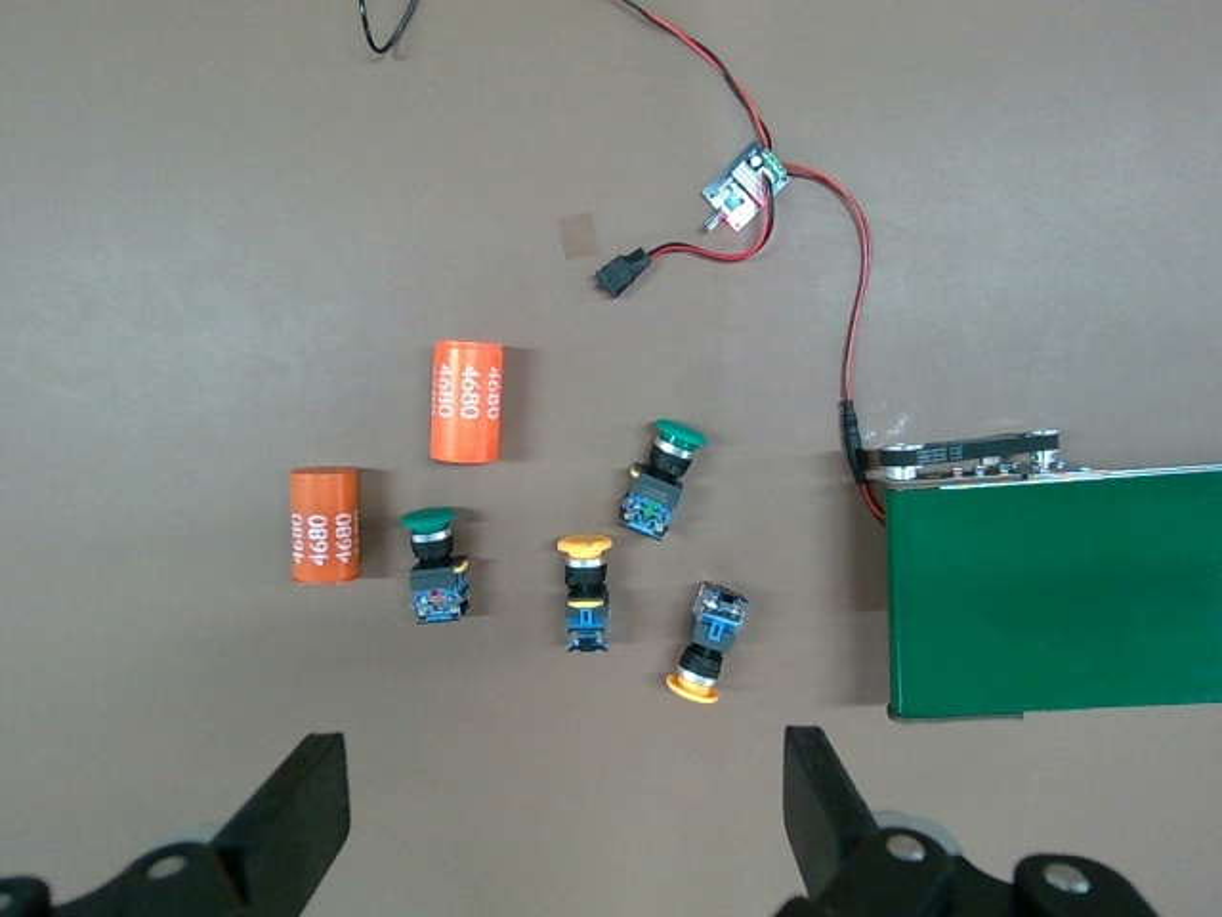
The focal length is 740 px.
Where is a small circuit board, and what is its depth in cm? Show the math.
Position in the image: (736, 195)
Endpoints: (706, 226), (775, 157)
Apparent size = √((775 - 706)² + (226 - 157)²) = 98 px
Actual size ≈ 6.3 cm
Distance from the camera = focal length × actual size / apparent size = 740 × 6.3 / 98 = 47.6 cm
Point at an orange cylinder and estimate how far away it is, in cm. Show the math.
Position in the image: (325, 497)
Endpoints: (323, 466), (326, 583)
Apparent size = √((326 - 323)² + (583 - 466)²) = 117 px
Actual size ≈ 8.1 cm
Distance from the camera = focal length × actual size / apparent size = 740 × 8.1 / 117 = 51.2 cm
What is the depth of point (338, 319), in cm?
53.0
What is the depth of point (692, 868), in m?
0.569
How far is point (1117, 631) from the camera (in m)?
0.457
